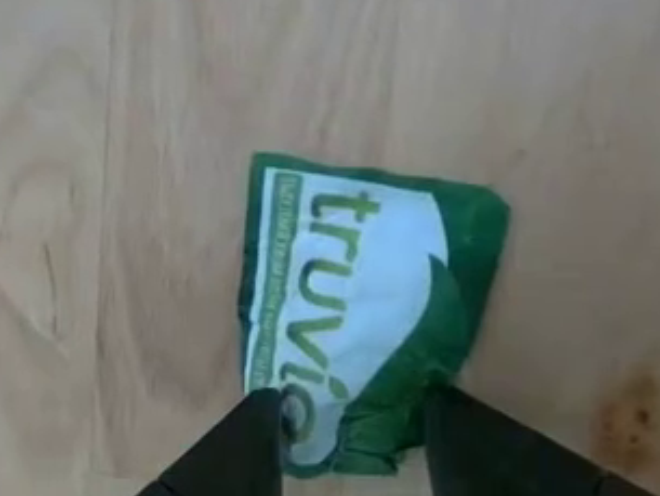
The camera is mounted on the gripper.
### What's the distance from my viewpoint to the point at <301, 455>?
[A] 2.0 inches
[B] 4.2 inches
[B]

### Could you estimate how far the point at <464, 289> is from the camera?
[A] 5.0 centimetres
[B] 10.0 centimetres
[B]

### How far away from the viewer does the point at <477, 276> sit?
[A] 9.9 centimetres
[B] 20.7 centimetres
[A]

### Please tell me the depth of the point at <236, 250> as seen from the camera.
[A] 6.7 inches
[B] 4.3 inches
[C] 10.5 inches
[B]

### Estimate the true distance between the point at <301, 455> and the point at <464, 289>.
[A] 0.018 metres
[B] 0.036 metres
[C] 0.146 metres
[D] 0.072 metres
[B]

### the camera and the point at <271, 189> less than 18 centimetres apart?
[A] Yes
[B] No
[A]

